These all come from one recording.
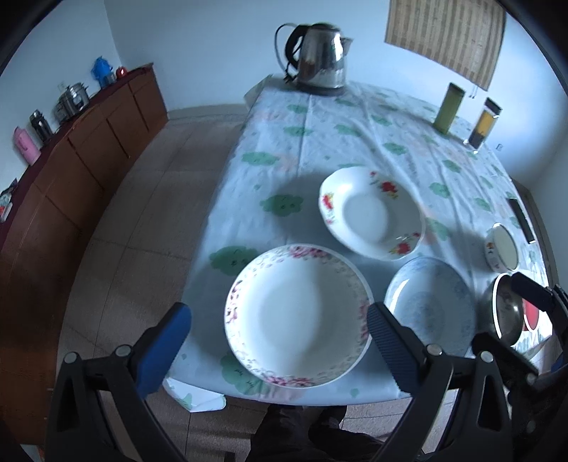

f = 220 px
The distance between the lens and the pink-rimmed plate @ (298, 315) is 26.1 cm.
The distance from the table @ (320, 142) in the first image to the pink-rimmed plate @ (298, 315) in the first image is 35.2 cm.
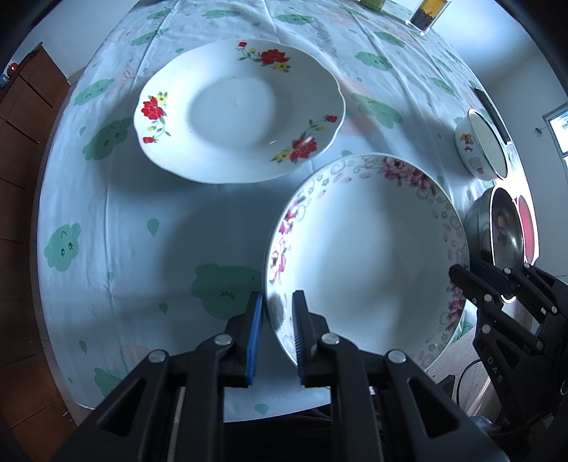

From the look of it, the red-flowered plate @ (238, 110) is 16.6 cm from the camera.
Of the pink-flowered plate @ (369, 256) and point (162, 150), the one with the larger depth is the pink-flowered plate @ (369, 256).
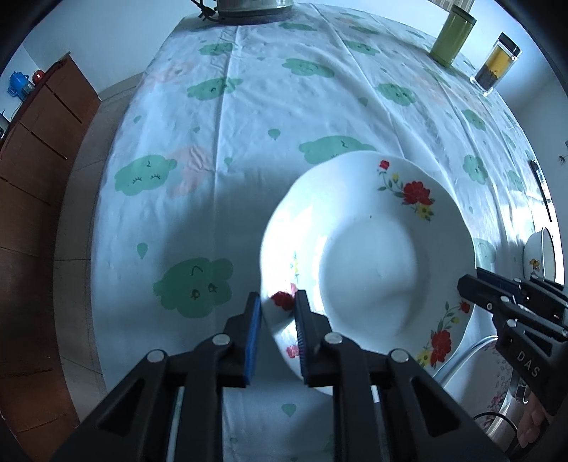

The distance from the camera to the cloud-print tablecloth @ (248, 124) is 18.4 cm.
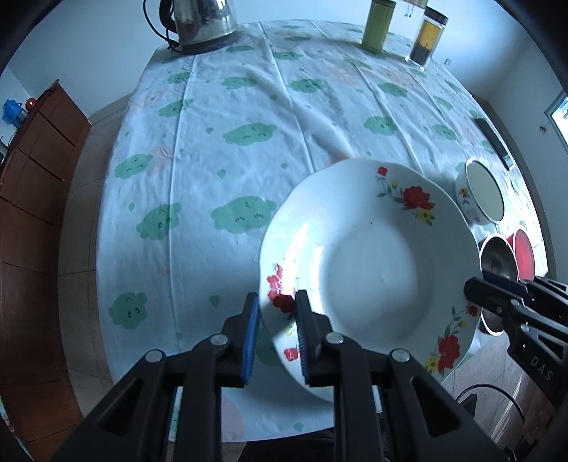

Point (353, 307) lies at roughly 14.4 cm from the camera.
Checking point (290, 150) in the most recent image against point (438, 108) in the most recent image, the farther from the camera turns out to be point (438, 108) in the most recent image.
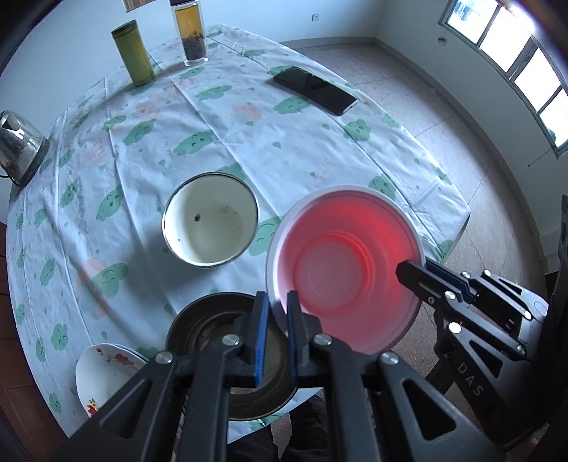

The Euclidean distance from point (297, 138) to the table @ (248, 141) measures 7.4 cm.
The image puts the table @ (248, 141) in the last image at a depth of 29.6 cm.
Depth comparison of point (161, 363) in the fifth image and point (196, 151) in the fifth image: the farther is point (196, 151) in the fifth image.
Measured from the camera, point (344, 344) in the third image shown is 7.2 cm away.
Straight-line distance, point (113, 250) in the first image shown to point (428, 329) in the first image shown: 169.1 cm.
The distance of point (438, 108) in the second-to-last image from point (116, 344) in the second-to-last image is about 71.1 cm.
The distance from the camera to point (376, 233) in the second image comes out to 16.1 cm.
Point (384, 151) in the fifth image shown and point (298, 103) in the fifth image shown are 17.1 cm apart.
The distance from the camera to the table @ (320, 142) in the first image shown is 42.4 cm.
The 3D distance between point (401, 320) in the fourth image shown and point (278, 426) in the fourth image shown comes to 17.7 cm.
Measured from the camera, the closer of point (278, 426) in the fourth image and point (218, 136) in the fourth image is point (278, 426) in the fourth image.
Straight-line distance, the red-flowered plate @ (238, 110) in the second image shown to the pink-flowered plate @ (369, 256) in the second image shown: 16.8 cm.
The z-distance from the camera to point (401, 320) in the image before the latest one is 13.9 cm.
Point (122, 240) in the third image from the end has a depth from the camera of 15.8 cm.
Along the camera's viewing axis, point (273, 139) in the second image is 16.3 cm out.
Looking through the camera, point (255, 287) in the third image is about 15.3 cm away.
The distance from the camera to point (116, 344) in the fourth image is 19.9 cm.
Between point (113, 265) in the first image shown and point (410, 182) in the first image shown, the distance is 162.1 cm.
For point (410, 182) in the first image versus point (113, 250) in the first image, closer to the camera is point (410, 182) in the first image.
